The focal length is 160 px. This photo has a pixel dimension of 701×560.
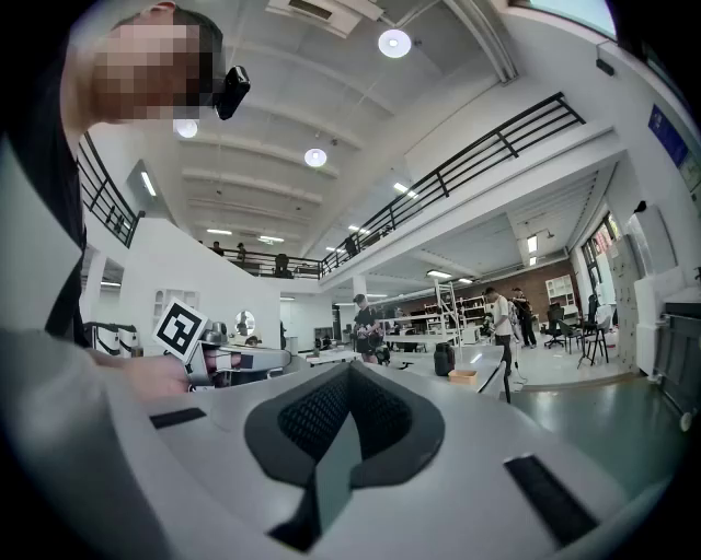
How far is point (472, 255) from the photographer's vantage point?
3898 mm

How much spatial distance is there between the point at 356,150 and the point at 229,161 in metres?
4.10

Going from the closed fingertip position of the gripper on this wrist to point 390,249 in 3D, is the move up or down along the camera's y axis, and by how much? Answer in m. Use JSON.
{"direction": "up", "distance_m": 0.678}

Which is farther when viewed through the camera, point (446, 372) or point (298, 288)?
point (298, 288)

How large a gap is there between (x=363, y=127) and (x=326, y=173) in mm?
1979

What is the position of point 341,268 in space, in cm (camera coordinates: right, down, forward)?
(-32.3, -35.4, 472.8)

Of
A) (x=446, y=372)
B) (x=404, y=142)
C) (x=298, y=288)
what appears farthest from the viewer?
(x=298, y=288)

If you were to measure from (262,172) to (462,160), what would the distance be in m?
5.78

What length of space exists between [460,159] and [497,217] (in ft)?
3.93

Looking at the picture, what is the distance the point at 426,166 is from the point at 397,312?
3.12 m

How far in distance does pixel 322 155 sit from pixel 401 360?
4.79 meters

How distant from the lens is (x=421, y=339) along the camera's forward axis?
273.3cm

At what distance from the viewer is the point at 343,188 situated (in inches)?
204.09

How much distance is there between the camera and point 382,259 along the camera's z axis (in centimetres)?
344.0

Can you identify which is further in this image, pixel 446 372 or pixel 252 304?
pixel 252 304

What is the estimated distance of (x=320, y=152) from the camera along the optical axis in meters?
3.20

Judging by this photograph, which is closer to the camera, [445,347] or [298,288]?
[445,347]

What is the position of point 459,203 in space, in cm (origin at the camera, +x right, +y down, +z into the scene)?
(154.5, -111.2, 201.6)

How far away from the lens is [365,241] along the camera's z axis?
444.2cm

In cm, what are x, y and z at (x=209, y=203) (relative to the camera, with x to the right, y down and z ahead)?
(-583.1, -315.0, 514.5)

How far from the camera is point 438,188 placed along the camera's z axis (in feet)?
8.27

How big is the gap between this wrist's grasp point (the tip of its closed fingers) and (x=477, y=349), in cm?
192.8

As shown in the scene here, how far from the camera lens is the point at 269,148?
147.63 inches

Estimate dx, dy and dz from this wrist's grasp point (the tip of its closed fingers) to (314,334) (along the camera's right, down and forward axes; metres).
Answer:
(-1.562, 2.184, 6.532)

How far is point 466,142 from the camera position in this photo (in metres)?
2.08

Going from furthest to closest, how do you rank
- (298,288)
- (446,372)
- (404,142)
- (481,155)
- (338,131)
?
(298,288) → (338,131) → (404,142) → (481,155) → (446,372)

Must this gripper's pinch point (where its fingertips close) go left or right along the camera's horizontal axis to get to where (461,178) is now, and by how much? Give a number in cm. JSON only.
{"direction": "right", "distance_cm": 181.4}
